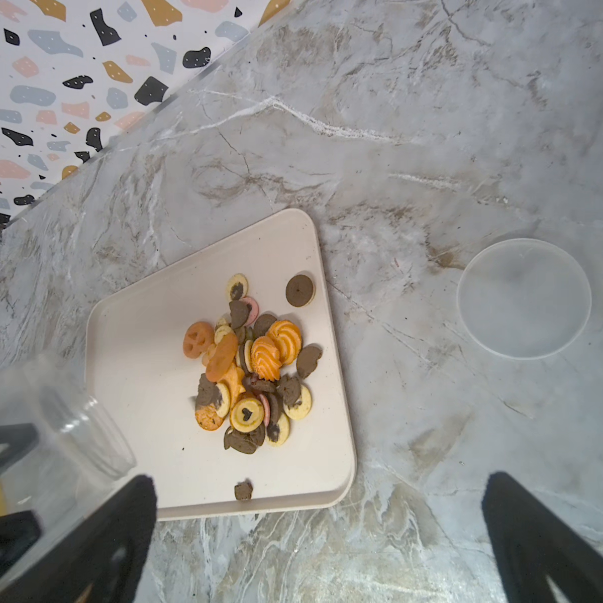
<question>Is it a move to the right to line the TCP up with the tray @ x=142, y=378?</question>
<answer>no</answer>
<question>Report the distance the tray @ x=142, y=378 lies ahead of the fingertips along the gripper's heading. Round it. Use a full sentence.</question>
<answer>The along-axis distance from the fingertips to the tray @ x=142, y=378 works out to 28 centimeters.</answer>
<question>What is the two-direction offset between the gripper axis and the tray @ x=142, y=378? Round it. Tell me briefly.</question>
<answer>The gripper should go 23 centimeters left and 19 centimeters down.</answer>
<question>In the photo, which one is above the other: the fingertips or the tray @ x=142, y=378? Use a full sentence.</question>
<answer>In the photo, the tray @ x=142, y=378 is above the fingertips.</answer>
